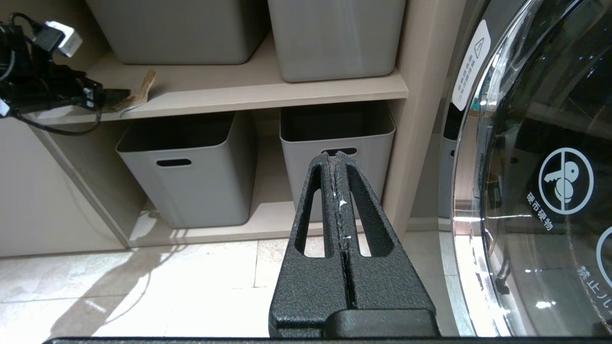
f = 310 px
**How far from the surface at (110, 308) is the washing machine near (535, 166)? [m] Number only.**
0.914

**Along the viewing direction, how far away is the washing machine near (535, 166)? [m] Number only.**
0.270

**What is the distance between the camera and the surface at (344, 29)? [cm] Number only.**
54.9

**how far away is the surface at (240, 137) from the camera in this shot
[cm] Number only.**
80.5

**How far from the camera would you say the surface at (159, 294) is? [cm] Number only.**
77.9

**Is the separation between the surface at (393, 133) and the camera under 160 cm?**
Yes.

